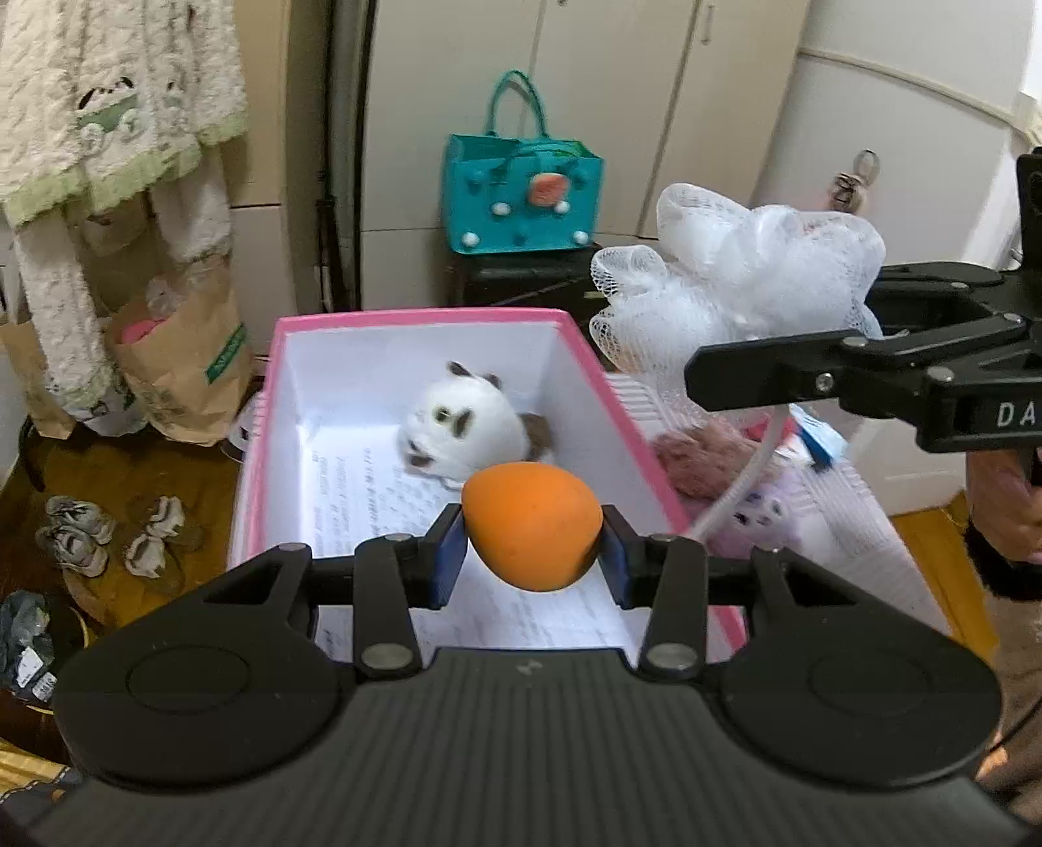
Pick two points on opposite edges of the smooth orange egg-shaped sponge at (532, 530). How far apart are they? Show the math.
True span ≈ 3.8 cm
Endpoints: (532, 462), (532, 591)
Span in pixels = 591 - 462 = 129 px
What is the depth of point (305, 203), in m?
1.021
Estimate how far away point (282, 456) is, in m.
0.258
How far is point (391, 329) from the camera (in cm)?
30.8
